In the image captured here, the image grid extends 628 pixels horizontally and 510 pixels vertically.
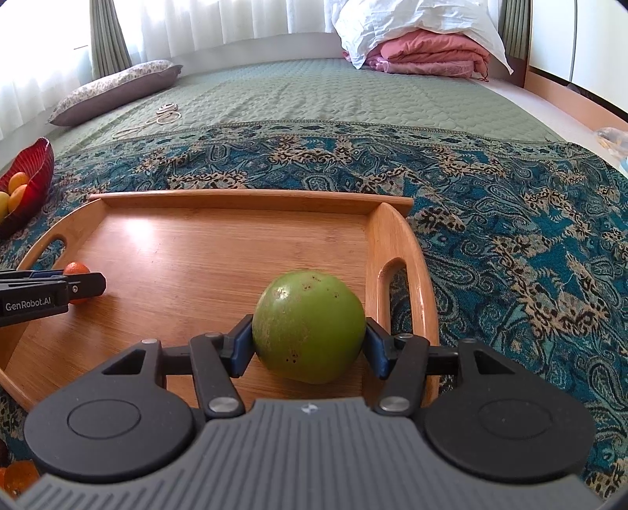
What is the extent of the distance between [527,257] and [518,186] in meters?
0.149

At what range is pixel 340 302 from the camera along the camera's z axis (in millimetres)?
114

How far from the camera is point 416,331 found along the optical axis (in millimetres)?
142

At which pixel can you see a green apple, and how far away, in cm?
(308,326), 10.7 cm

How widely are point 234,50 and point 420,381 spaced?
1.670 m

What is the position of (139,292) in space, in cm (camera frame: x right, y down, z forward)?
(-13.7, 3.4, 20.5)

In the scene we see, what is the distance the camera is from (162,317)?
7.37 inches

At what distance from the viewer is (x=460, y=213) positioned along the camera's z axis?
0.273m

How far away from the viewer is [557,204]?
0.279 meters

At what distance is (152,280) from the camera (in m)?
0.214

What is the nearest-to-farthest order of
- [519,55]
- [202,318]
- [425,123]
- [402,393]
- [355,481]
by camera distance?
[355,481] < [402,393] < [202,318] < [425,123] < [519,55]

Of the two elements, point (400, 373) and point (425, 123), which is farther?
point (425, 123)

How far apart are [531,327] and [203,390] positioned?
0.217 m

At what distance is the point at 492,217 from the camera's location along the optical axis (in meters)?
0.258

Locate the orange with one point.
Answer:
[77,269]

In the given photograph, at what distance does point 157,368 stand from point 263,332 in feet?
0.163

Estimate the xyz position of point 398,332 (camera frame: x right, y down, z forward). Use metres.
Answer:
(0.057, 0.053, 0.179)

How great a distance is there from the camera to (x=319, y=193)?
0.261m

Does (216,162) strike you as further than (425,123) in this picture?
No
